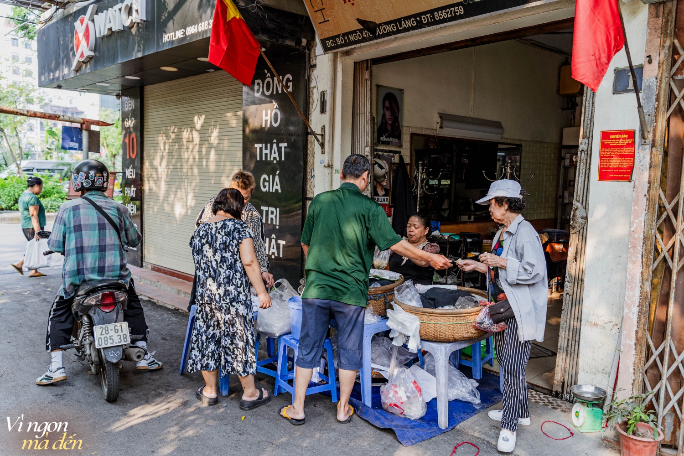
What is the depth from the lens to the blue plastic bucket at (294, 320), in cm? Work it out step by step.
Edges: (294, 296), (298, 339)
True span across the view ≈ 35.5 cm
Span in pixels = √((298 − 294)² + (339 − 296)²) = 43 px
Focal length ≈ 510 px
Depth = focal length × true span / span in pixels = 510 × 35.5 / 43 = 421.0 cm
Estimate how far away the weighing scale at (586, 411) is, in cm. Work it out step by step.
Edges: (588, 384), (588, 432)
True span across the view ≈ 34.8 cm
Span in pixels = 432 − 384 = 48 px
Depth = focal length × true span / span in pixels = 510 × 34.8 / 48 = 369.8 cm
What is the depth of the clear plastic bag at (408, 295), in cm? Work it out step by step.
Edges: (394, 296), (420, 296)
True span across the view ≈ 21.0 cm
Span in pixels = 420 − 394 = 26 px
Depth = focal length × true span / span in pixels = 510 × 21.0 / 26 = 411.9 cm
